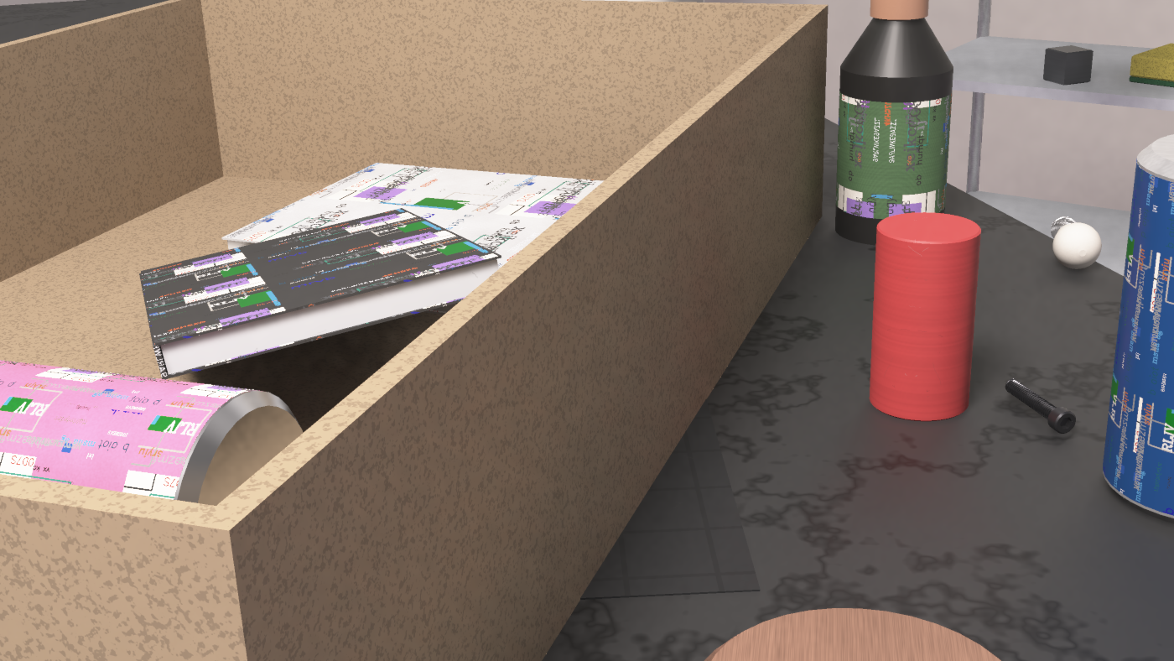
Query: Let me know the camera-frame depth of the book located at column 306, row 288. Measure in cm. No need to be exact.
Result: approx. 55 centimetres
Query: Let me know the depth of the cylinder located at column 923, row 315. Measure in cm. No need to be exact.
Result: approx. 54 centimetres
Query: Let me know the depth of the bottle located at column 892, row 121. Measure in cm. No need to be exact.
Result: approx. 74 centimetres
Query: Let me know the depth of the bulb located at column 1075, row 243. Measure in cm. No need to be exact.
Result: approx. 71 centimetres
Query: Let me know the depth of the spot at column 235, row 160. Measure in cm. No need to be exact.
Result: approx. 93 centimetres
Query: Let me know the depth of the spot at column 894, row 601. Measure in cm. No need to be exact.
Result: approx. 44 centimetres
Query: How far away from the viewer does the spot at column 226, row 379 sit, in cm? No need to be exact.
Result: approx. 62 centimetres
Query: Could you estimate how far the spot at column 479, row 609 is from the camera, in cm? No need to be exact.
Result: approx. 37 centimetres
